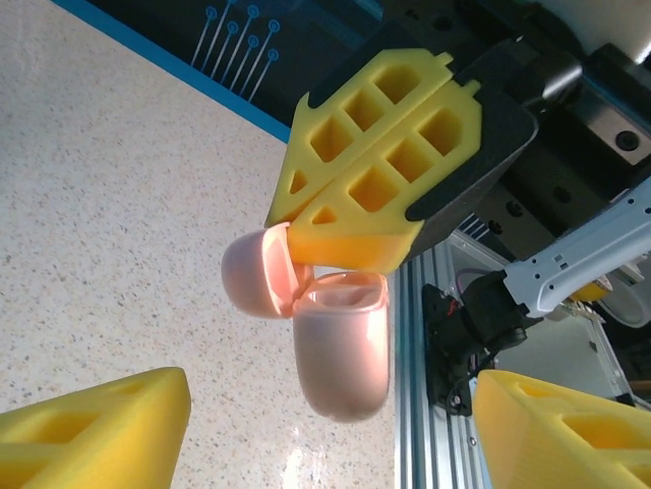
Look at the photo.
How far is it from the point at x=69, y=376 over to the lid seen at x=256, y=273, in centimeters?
They're about 31.0 cm apart.
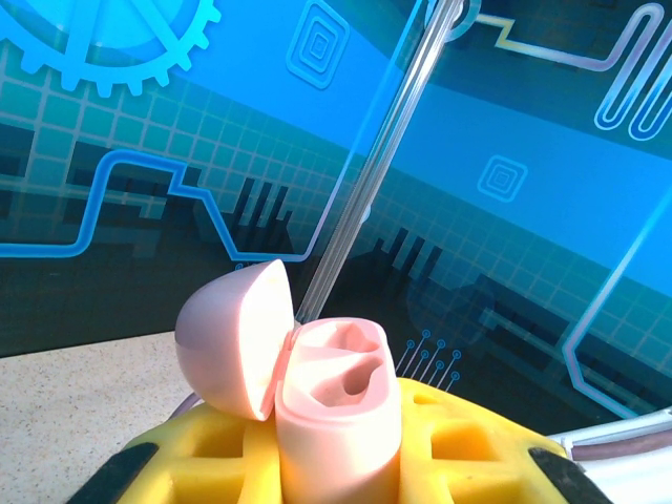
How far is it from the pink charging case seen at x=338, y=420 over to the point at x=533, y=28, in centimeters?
They're about 88.5 cm apart.
